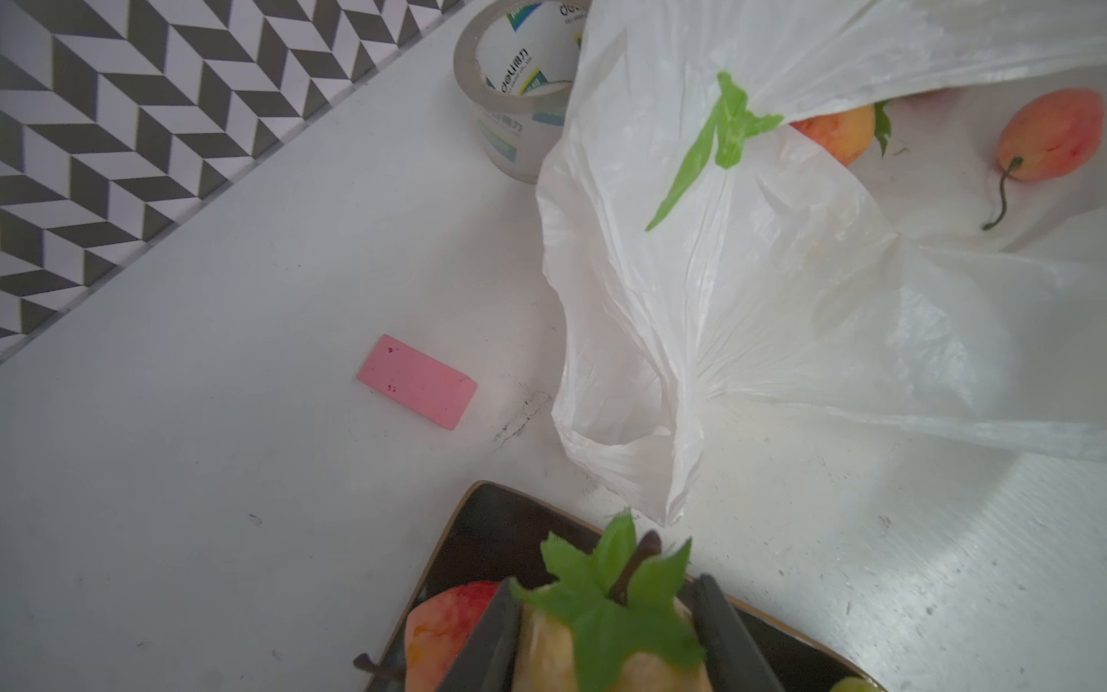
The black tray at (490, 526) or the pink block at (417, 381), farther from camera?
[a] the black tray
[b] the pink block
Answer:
b
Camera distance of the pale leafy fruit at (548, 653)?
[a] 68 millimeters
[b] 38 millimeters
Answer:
a
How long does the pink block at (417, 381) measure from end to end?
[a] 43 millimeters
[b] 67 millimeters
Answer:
b
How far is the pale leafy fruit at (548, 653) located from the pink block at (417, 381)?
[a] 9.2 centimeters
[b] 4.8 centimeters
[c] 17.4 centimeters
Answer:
c
